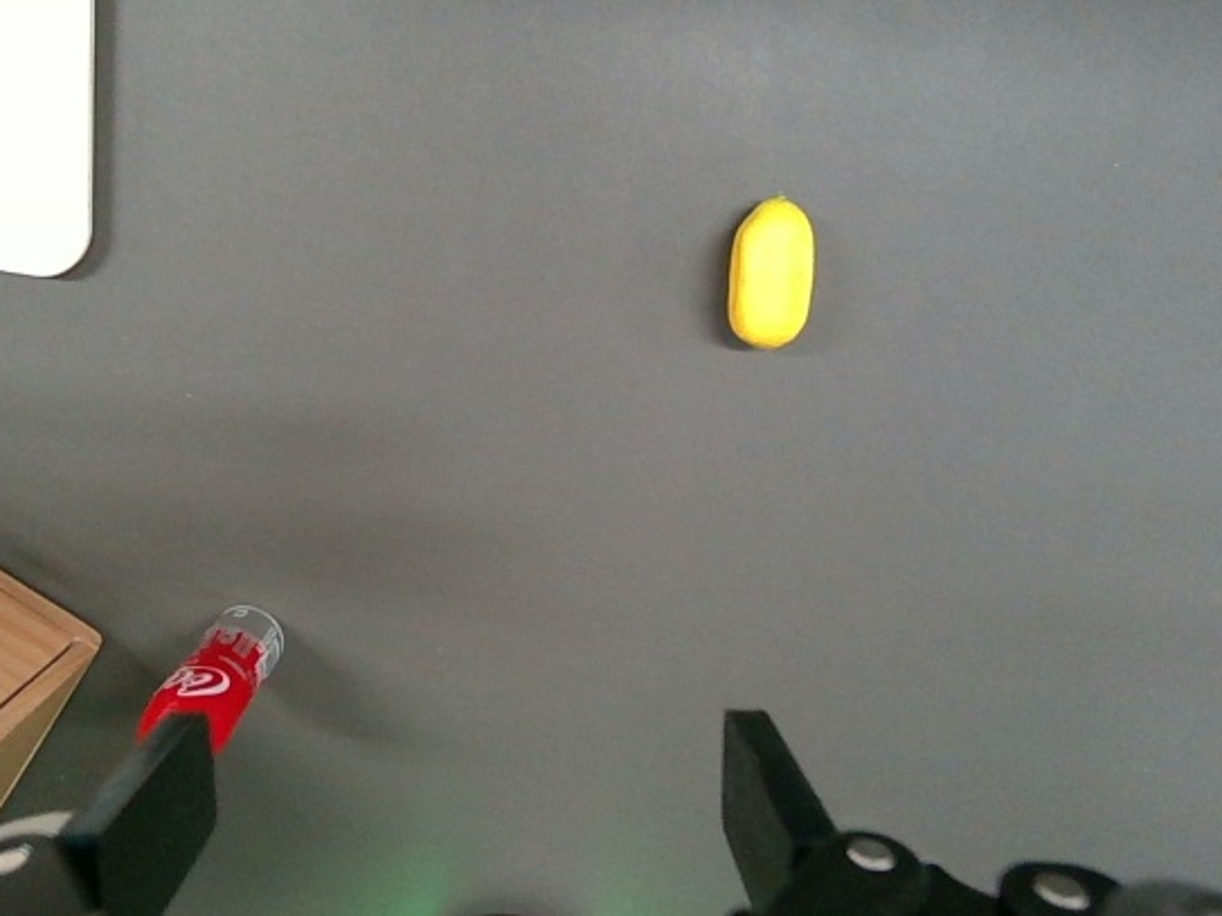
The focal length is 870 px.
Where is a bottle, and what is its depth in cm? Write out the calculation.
Pixel: (239, 653)
Opposite edges: (182, 663), (246, 705)
Size in the image = sqrt((246 - 182)^2 + (705 - 663)^2) = 77 px
Real size ≈ 4.8 cm
Depth = focal length * real size / size in the image = 870 * 4.8 / 77 = 54.2 cm
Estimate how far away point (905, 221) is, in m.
0.522
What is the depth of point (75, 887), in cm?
9.3
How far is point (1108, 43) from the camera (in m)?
0.491
